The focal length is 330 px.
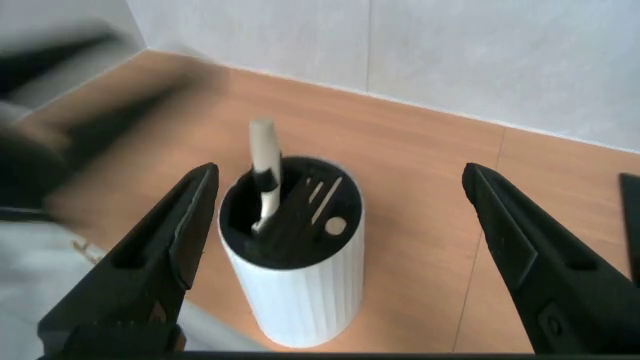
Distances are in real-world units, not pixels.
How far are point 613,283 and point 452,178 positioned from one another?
583mm

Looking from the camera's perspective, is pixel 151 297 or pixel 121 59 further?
pixel 121 59

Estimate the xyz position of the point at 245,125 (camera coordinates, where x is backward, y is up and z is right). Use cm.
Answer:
(-78.6, 12.8, -17.4)

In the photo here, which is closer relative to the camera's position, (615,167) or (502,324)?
(502,324)

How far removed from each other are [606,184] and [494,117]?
0.238m

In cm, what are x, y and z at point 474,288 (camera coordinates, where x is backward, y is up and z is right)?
(-46.6, -15.9, 22.7)

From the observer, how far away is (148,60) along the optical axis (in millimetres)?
1072

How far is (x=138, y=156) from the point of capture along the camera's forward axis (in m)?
0.737

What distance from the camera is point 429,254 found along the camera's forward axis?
1.671ft

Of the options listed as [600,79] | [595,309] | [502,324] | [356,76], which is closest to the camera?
[595,309]

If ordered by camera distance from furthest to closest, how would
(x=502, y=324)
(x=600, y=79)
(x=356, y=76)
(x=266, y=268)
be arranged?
1. (x=356, y=76)
2. (x=600, y=79)
3. (x=502, y=324)
4. (x=266, y=268)

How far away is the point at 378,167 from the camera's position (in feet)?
2.127

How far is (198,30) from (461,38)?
70.7 centimetres

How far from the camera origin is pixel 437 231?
0.538 m

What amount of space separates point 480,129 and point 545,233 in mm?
704

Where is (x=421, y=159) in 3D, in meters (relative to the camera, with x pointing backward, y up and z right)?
(-0.655, 0.039, 0.209)

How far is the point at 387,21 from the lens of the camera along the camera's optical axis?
67.7cm

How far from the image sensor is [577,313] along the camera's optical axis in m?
0.067

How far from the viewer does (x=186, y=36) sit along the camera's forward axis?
38.04 inches

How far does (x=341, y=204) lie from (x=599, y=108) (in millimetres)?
610

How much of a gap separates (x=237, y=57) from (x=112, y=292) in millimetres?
962

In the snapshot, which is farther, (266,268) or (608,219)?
(608,219)

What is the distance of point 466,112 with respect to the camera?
737 millimetres
